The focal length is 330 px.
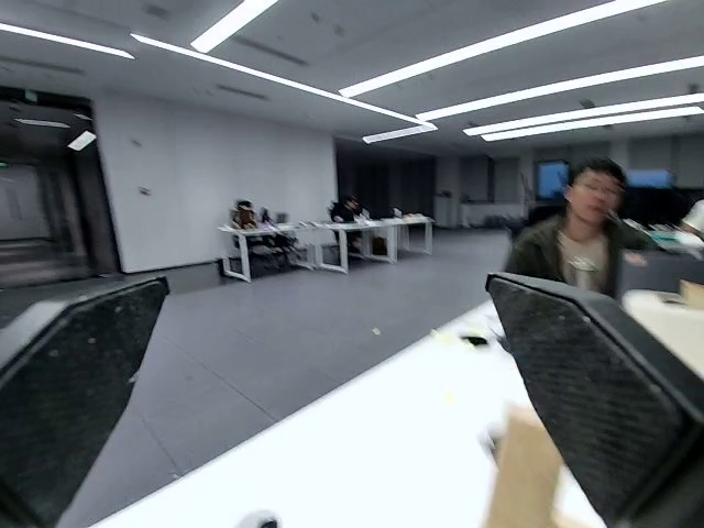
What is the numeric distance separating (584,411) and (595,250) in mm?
1309

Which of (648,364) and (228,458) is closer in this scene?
(648,364)

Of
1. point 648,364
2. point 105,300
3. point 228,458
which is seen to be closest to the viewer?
point 648,364

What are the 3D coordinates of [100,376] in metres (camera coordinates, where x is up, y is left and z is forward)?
(-0.021, 0.052, 0.070)

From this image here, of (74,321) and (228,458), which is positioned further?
(228,458)

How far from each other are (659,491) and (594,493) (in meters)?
0.015

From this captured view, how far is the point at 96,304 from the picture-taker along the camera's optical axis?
0.069 meters

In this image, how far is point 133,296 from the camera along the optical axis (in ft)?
0.264

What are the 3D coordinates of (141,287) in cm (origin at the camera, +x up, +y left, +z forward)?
(-0.3, 5.2, 8.3)

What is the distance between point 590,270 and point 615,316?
4.250 feet

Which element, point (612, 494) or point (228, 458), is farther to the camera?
point (228, 458)

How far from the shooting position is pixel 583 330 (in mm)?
62

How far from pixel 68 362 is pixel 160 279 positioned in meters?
0.033

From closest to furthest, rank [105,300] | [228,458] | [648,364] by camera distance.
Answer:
1. [648,364]
2. [105,300]
3. [228,458]

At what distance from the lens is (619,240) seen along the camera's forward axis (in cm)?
109.0

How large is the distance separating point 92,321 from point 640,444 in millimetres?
99

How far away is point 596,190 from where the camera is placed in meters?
1.052

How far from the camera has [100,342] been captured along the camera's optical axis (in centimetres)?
7.0

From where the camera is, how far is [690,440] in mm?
43

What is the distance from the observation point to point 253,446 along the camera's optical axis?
55.2 centimetres

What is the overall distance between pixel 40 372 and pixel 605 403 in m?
0.097

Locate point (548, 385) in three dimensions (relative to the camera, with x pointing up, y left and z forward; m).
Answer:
(-0.024, -0.043, 0.072)

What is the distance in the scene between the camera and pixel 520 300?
8.3 cm
